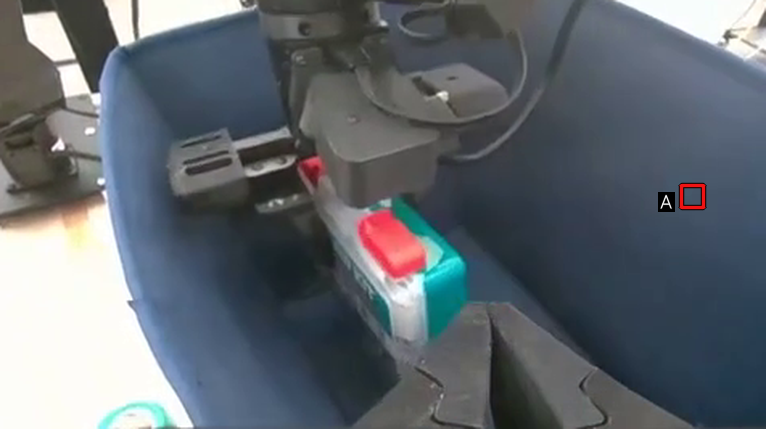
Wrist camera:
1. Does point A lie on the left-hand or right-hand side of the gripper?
Right
